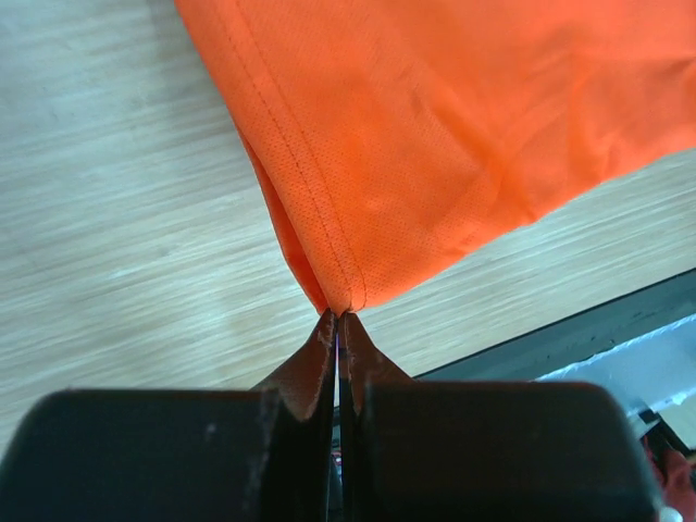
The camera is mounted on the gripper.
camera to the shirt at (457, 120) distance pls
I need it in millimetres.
194

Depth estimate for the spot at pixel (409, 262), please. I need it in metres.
0.198

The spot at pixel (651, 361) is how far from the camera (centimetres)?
60.7

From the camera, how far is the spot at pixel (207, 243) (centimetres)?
20.2

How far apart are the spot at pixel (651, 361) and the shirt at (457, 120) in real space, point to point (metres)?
0.601

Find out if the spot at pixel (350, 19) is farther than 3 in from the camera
Yes

